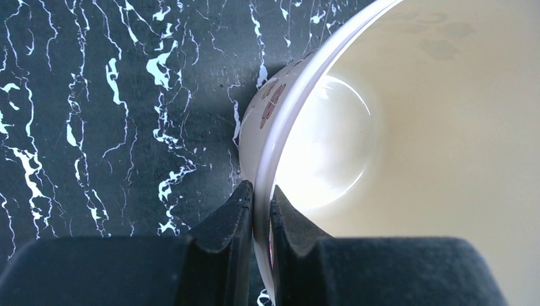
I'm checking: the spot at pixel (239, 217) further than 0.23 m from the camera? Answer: nope
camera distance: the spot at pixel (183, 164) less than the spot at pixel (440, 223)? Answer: nope
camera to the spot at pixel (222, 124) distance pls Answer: approximately 0.354 m
